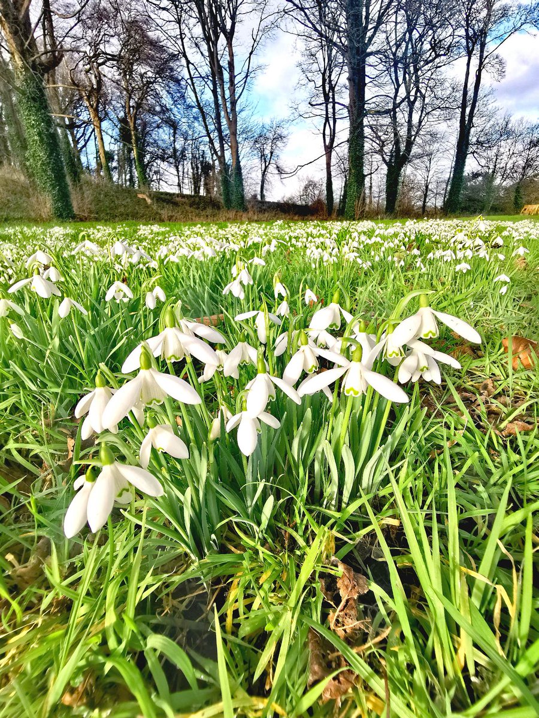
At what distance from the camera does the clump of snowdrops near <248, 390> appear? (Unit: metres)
0.191 metres

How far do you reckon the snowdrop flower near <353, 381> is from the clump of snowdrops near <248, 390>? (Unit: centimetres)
4.4 centimetres

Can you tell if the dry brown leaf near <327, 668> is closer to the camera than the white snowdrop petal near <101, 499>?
no

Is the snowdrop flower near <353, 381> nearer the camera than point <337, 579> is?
yes

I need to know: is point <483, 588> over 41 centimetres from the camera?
no

